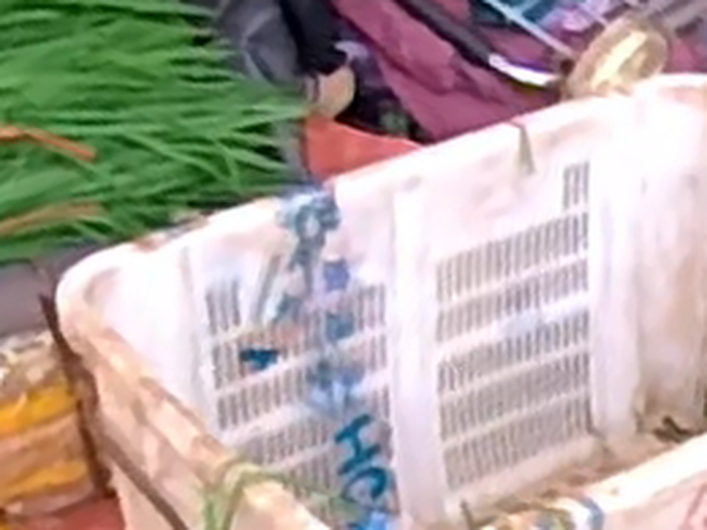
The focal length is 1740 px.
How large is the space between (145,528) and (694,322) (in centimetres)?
60.5

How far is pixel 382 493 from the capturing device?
152.0 centimetres

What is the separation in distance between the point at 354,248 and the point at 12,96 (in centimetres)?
35.7

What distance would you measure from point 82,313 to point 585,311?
550 mm

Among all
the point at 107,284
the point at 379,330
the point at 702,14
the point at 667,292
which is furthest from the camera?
the point at 702,14

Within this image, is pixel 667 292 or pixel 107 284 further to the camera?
pixel 667 292

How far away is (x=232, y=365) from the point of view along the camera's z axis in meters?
1.420

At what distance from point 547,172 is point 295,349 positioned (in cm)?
28.2

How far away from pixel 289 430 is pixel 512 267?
25.8cm

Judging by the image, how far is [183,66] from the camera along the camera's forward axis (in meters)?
1.711

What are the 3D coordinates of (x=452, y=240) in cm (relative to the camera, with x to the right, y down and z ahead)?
(8.6, -2.1, 151.1)

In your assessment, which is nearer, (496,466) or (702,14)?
(496,466)

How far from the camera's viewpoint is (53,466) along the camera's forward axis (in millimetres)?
1540

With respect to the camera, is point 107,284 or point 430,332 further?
point 430,332

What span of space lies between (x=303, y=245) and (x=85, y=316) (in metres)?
0.209

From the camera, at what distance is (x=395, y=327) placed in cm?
151.5

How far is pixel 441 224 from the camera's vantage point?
4.910 ft

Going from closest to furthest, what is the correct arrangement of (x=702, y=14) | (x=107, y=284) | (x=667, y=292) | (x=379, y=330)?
(x=107, y=284)
(x=379, y=330)
(x=667, y=292)
(x=702, y=14)

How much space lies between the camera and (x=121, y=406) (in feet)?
3.962

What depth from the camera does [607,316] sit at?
1640 millimetres

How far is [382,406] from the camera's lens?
1526 mm

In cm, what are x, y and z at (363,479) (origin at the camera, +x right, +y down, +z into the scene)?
(0.8, 18.8, 151.1)

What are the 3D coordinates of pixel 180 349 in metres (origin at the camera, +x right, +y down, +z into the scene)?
(-0.135, 0.066, 1.364)
